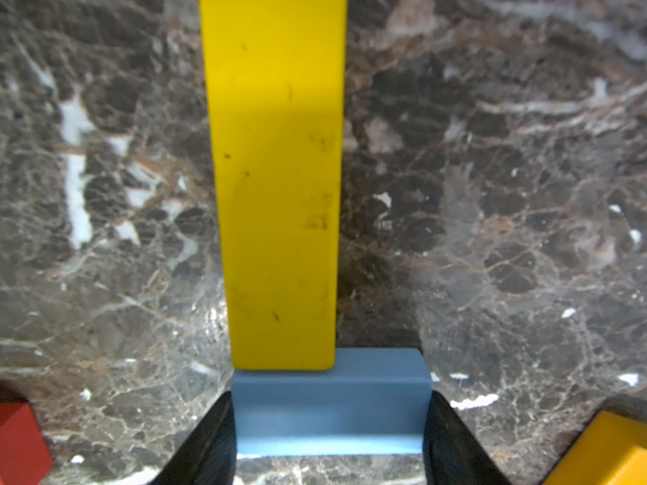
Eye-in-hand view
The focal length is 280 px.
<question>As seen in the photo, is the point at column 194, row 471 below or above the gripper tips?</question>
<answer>below</answer>
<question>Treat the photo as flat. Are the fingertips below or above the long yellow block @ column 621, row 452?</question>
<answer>above</answer>
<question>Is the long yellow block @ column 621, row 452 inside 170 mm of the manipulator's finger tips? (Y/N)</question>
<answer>Y</answer>
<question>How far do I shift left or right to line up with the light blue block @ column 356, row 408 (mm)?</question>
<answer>8 mm to the right</answer>
